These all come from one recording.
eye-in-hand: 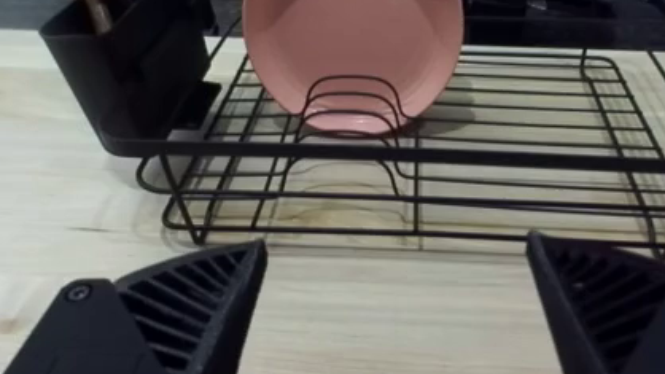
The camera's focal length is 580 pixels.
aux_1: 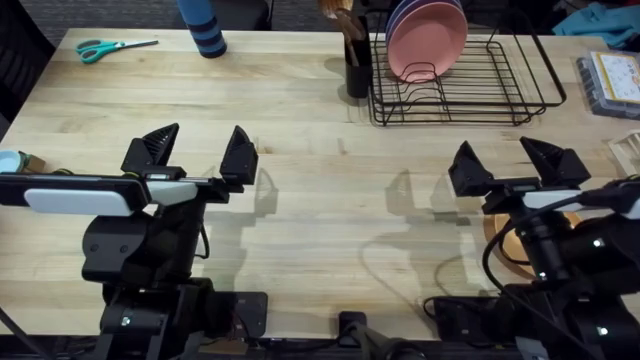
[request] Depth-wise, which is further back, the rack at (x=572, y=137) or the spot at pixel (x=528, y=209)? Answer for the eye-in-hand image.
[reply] the rack at (x=572, y=137)
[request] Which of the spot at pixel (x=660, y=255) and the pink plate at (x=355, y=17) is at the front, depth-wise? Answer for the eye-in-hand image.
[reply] the spot at pixel (x=660, y=255)
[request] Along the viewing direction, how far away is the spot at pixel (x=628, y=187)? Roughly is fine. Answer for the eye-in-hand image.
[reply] around 432 mm
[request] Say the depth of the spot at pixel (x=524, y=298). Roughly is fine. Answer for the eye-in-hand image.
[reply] around 359 mm
